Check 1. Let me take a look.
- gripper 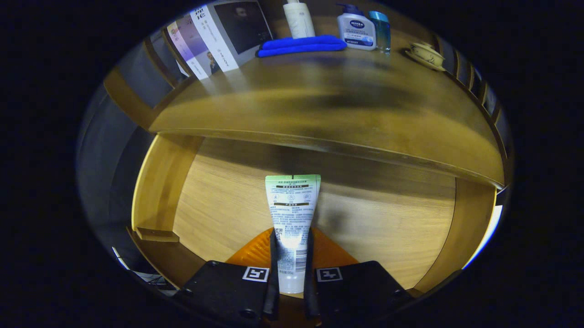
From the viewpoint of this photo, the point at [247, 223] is 18.6 cm away.
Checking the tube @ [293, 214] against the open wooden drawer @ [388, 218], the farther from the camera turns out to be the open wooden drawer.
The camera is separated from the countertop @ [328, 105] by 8.8 cm.
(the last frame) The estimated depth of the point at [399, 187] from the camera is 16.5 cm.
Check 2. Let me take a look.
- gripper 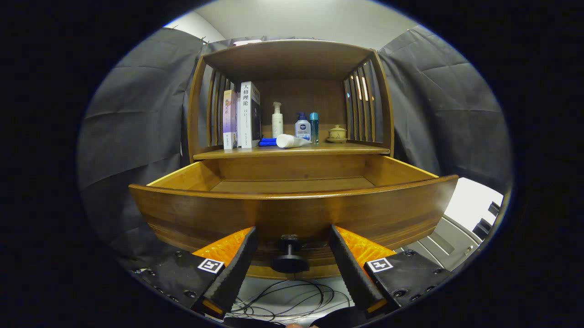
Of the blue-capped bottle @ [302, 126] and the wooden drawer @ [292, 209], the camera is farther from the blue-capped bottle.
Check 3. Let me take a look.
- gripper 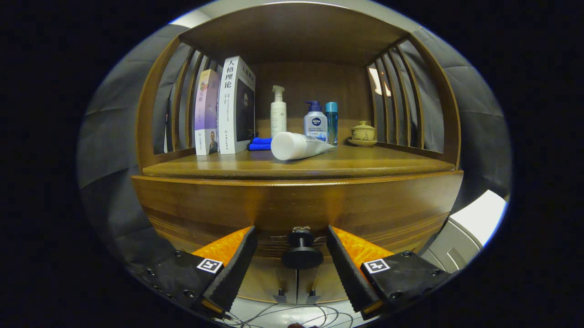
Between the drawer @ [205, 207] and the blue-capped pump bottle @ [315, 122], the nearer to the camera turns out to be the drawer.
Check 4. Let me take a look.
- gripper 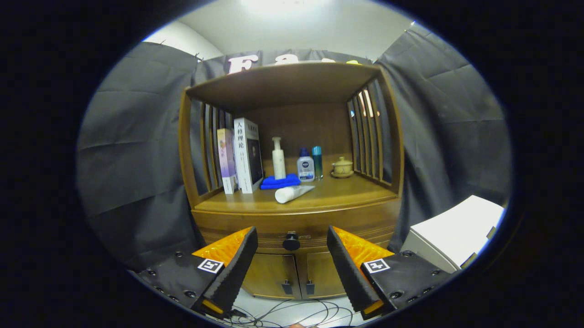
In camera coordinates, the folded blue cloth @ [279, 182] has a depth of 47.9 cm.
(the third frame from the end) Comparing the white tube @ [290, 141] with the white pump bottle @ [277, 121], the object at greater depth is the white pump bottle.
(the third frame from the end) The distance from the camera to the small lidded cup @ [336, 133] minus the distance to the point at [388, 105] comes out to 24.1 cm.
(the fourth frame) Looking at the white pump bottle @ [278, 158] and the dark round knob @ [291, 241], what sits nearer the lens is the dark round knob.
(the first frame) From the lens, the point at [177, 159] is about 20.7 cm away.
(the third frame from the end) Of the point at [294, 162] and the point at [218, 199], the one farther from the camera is the point at [294, 162].
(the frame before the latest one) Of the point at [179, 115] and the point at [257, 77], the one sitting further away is the point at [257, 77].
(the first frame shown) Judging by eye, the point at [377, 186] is 17.3 cm from the camera.
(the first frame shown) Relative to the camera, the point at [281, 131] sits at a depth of 8.5 cm.
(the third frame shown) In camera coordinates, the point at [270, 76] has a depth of 41.3 cm.
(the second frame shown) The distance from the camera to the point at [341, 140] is 54.8 cm.
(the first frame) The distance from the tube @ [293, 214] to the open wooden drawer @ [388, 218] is 12.6 cm.
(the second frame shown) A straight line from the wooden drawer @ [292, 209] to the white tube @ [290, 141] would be 25.5 cm long.
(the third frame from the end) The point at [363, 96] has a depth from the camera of 42.7 cm.
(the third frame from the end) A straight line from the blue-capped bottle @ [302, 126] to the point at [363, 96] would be 26.5 cm long.
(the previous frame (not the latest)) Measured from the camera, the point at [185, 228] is 13.9 cm away.
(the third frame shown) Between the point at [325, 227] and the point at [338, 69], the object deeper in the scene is the point at [338, 69].
